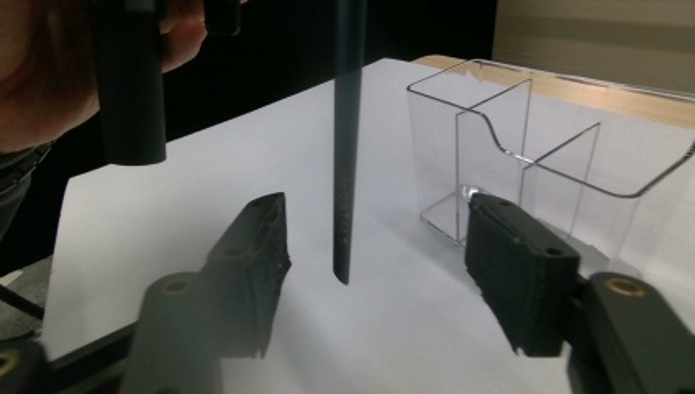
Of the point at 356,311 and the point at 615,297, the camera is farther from the point at 356,311.
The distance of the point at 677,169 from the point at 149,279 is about 316 mm.
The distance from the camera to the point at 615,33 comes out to 1203 mm.
